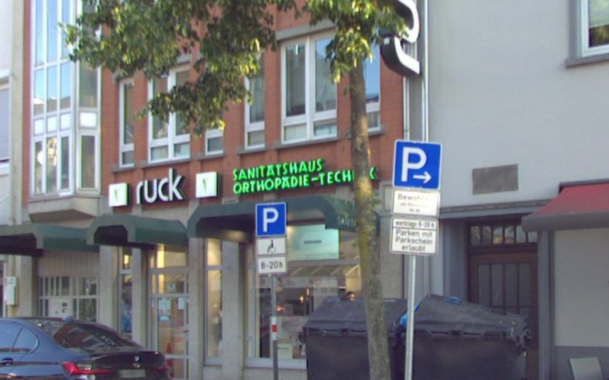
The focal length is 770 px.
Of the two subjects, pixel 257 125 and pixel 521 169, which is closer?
pixel 521 169

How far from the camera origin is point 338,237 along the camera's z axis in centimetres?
1211

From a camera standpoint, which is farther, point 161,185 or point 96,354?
point 161,185

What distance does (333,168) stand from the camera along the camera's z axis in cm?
1209

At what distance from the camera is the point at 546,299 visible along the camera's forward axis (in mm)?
10015

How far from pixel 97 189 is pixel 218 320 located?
18.1ft

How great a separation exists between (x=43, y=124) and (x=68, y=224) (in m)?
1.95

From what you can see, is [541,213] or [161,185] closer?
[541,213]

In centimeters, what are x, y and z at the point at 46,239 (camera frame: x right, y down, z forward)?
(-457, 86, 1366)

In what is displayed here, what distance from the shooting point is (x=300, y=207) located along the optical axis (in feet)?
34.9

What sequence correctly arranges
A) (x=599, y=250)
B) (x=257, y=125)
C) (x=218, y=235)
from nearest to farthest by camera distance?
(x=599, y=250), (x=218, y=235), (x=257, y=125)

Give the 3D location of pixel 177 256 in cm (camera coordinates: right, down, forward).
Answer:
(-264, 134, 1596)

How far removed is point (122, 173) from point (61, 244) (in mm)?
1712

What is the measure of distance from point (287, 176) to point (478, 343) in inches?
215

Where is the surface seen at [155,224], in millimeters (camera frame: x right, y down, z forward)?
(-2495, 570, 12940)

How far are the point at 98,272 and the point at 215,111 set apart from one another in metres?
8.01

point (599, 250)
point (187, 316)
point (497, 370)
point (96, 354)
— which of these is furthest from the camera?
point (187, 316)

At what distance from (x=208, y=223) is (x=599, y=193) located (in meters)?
5.62

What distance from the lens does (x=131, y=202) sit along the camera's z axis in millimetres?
14310

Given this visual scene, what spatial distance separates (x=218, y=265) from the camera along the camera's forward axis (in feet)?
45.2

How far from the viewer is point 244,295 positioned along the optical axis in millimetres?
12780

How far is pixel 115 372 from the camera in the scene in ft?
28.1

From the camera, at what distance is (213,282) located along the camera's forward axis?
44.4 ft
